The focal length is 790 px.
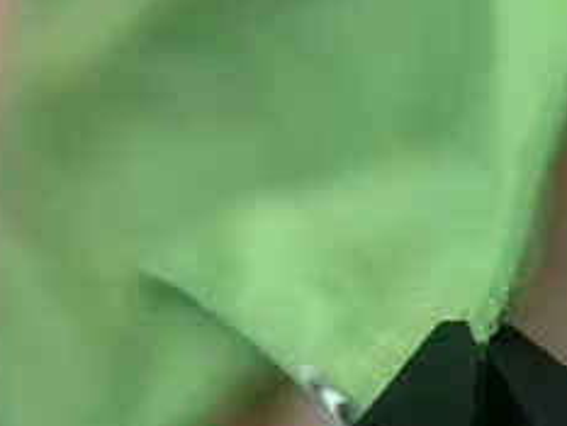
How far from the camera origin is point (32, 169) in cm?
28.0

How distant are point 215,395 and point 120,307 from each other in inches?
1.72

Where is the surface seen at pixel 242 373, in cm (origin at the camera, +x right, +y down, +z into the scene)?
(-1.1, 4.8, 24.1)

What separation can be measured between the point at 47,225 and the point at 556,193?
165 millimetres

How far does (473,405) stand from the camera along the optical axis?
0.08 m

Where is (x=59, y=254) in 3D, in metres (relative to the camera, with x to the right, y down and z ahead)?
(-0.071, 0.014, 0.271)

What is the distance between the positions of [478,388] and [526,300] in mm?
153

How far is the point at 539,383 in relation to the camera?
0.08 metres

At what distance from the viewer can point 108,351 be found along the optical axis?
0.843 ft

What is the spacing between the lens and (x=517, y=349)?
91mm

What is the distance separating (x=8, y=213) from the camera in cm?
27.9

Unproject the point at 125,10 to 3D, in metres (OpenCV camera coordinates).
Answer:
(-0.051, -0.067, 0.276)

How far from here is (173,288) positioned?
10.09 inches

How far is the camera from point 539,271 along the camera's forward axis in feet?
0.74

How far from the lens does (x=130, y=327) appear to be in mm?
258
